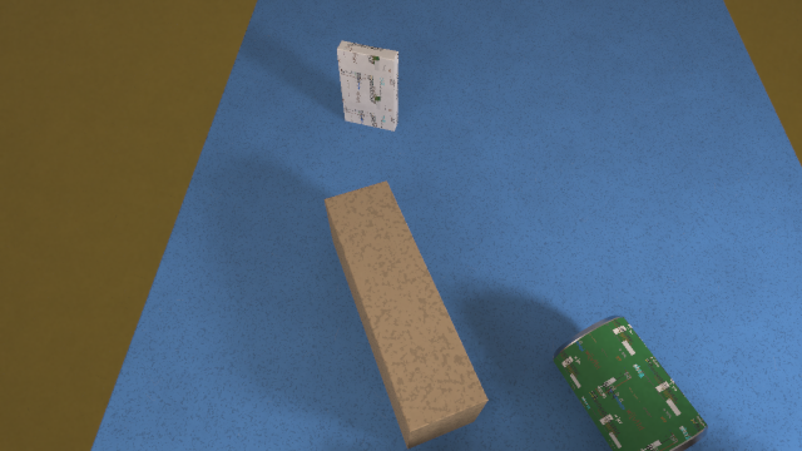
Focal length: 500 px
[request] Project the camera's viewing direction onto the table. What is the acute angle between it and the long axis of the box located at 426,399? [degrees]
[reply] about 22 deg
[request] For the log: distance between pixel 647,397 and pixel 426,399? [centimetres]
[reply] about 17.3 centimeters
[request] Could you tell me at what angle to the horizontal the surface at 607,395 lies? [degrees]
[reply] about 49 deg
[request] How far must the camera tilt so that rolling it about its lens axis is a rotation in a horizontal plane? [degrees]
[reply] about 33 deg
